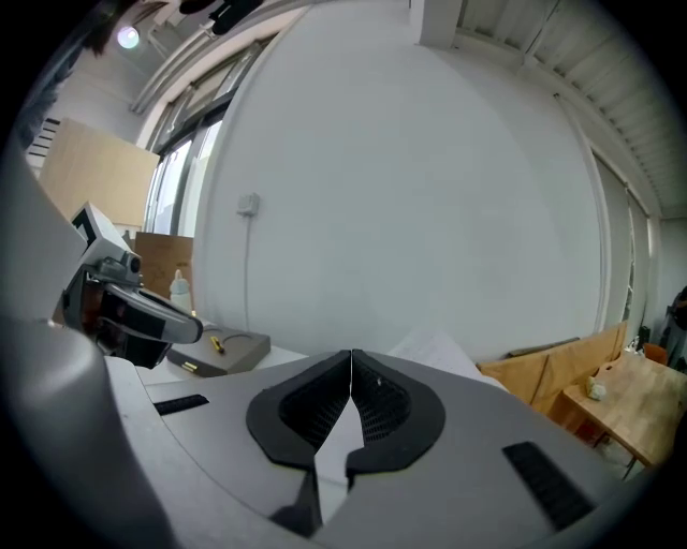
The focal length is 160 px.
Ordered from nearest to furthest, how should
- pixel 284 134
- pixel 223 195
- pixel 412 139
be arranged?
pixel 412 139 < pixel 284 134 < pixel 223 195

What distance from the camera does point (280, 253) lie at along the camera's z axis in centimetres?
56.8

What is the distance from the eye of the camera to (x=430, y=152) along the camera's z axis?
45.6cm

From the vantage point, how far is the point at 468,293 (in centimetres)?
46.7

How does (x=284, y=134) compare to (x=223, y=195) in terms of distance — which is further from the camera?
(x=223, y=195)

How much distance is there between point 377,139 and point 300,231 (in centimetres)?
43.5

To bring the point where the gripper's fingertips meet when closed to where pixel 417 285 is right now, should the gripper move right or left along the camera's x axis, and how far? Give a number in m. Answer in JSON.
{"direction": "right", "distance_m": 0.220}

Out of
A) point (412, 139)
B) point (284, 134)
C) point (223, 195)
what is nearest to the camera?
point (412, 139)

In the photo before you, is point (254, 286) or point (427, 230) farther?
point (254, 286)

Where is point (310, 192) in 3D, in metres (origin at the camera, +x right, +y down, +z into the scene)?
(-0.139, -0.288, 0.534)

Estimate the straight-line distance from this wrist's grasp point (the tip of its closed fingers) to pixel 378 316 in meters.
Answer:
0.433

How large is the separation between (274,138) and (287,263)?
556 millimetres

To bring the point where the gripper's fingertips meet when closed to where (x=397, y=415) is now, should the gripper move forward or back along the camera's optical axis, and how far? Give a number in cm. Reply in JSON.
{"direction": "back", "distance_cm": 5.2}

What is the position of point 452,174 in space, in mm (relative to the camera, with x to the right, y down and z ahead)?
(351, -340, 451)

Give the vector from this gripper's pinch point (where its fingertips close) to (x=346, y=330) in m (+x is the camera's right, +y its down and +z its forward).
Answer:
(-0.006, 0.145, 0.431)

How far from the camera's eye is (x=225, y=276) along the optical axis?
2.029 feet

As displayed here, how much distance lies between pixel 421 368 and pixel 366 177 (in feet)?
1.854

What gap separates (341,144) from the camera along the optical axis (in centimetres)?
50.3

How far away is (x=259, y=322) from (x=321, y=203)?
52.5cm

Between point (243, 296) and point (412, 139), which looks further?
point (243, 296)

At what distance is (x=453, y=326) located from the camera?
1.574 feet

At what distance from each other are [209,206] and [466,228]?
43.16 inches

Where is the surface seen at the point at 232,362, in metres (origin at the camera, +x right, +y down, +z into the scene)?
(-0.244, 0.187, 0.268)

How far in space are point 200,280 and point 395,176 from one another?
0.968 metres

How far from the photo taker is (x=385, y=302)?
20.15 inches

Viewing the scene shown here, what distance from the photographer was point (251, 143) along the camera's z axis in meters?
0.564

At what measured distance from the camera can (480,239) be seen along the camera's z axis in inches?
17.75
